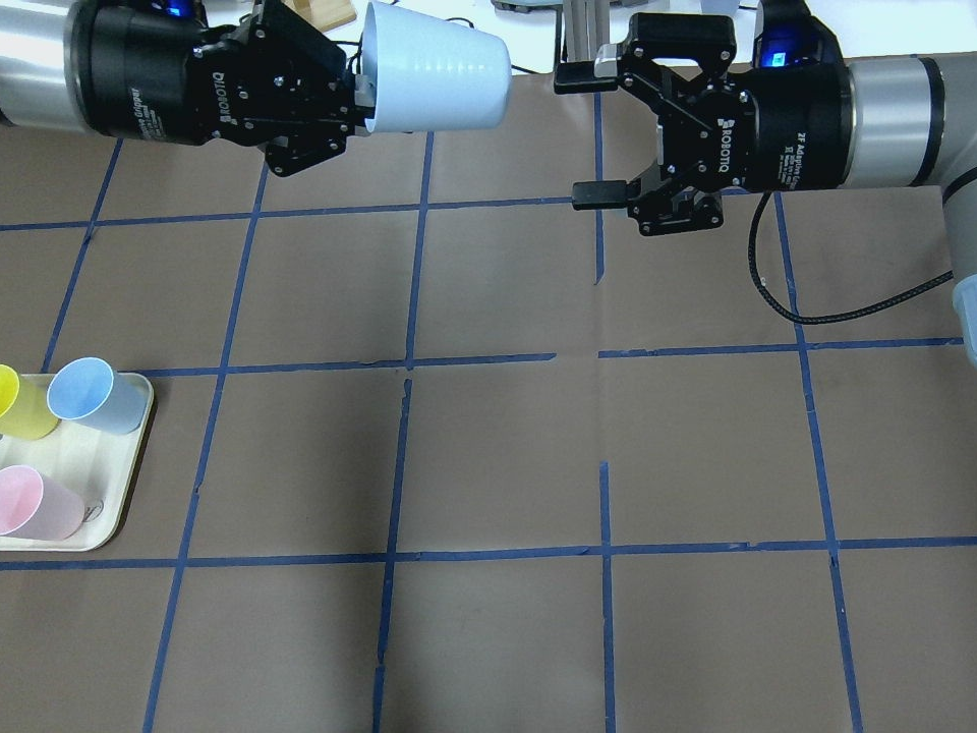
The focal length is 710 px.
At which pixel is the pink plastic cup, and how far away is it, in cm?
(10, 500), 80.1 cm
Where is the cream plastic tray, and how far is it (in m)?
(94, 447), 0.867 m
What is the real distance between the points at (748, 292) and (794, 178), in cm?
47.8
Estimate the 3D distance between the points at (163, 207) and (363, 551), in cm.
60.7
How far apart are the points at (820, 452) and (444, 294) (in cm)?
50.9
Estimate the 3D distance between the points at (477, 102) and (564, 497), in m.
0.483
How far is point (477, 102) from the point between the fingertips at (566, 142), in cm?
6.1
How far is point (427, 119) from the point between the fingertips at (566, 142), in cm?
8.8
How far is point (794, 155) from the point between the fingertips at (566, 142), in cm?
14.4
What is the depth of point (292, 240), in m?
0.982
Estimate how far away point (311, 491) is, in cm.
82.9
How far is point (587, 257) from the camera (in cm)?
94.4
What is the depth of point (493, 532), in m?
0.798
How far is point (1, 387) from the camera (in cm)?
85.3
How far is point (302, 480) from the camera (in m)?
0.836
